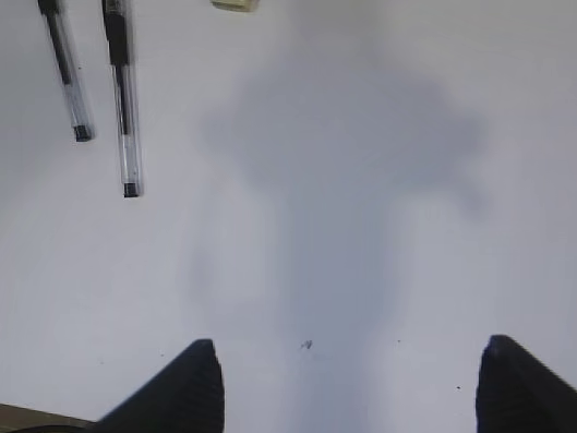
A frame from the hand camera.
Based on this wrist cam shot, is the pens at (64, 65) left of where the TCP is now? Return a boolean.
true
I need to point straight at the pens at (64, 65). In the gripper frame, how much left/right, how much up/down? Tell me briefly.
It's 17.2 cm to the left and 3.3 cm up.
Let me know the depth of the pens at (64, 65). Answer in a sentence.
The camera is separated from the pens at (64, 65) by 34.1 cm.
